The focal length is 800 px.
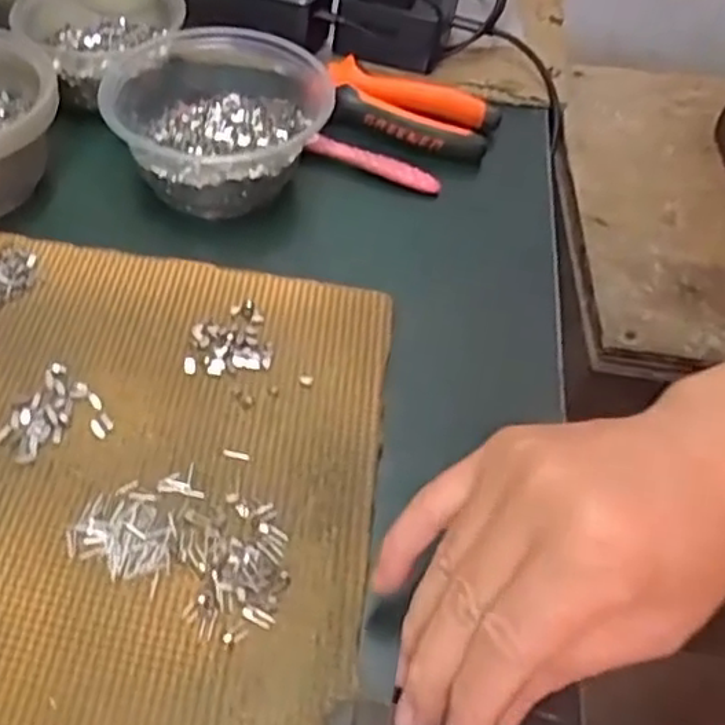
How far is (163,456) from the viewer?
0.36 m

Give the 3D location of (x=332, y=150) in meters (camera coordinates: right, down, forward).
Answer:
(-0.021, -0.137, 0.507)

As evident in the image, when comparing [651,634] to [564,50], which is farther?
[564,50]

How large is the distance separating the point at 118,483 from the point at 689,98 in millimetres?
523

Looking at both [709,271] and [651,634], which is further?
[709,271]

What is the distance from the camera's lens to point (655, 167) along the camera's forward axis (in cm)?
59.1

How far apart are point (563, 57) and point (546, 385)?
27.5 cm

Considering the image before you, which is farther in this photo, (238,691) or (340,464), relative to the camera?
(340,464)

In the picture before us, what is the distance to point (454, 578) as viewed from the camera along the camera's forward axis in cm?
28.6

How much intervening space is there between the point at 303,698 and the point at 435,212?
0.34 m

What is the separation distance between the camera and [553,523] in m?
0.27

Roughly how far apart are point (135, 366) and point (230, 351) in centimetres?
4.8

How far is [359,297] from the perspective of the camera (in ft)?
1.41

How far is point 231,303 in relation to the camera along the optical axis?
412 mm

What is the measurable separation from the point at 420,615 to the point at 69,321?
0.22 meters

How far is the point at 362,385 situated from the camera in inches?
15.52

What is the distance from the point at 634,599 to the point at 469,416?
0.30m

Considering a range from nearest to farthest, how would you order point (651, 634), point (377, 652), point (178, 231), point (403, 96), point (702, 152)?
point (651, 634)
point (377, 652)
point (178, 231)
point (403, 96)
point (702, 152)

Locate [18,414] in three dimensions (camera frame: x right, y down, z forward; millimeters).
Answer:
(-161, 25, 354)

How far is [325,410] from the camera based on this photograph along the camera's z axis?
15.09 inches

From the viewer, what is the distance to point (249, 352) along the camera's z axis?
0.39m

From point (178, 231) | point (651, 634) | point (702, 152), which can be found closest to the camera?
point (651, 634)

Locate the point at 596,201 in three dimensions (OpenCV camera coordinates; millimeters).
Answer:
(150, -109, 558)
